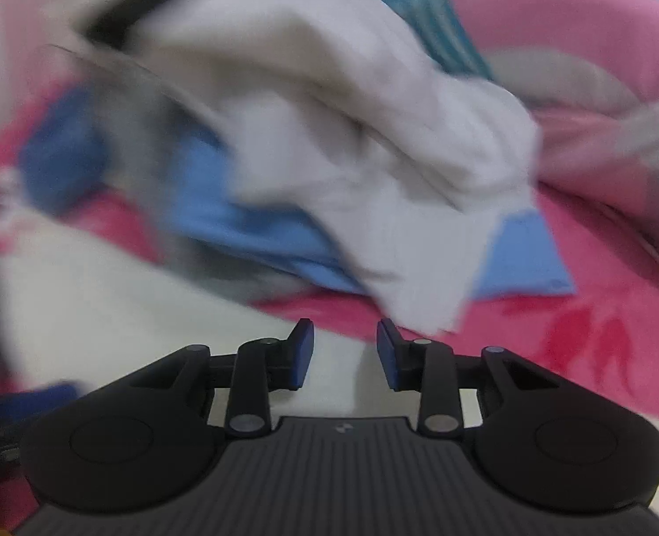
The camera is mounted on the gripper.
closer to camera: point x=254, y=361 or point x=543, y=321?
point x=254, y=361
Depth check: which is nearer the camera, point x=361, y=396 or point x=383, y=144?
point x=361, y=396
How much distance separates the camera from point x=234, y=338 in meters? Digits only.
0.186
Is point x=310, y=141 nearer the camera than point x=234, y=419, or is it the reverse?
point x=234, y=419
